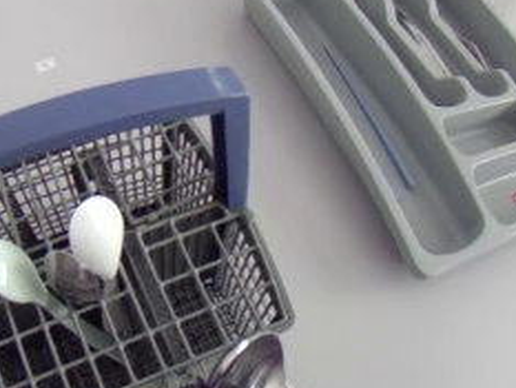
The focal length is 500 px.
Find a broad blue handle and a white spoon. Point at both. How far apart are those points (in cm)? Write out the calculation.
Broad blue handle: at (85, 114), depth ≈ 15.2 cm
White spoon: at (96, 225), depth ≈ 19.9 cm
Offset across the image ≈ 3.3 cm
Depth offset = 19.9 - 15.2 = 4.7 cm
Straight-line distance = sqrt(offset across the image^2 + depth offset^2) = sqrt(3.3^2 + 4.7^2) = 5.7 cm
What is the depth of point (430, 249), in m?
0.390
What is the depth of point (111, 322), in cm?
22.4
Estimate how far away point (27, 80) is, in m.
0.427
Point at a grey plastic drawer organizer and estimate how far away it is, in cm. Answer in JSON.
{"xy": [446, 118], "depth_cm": 39.7}
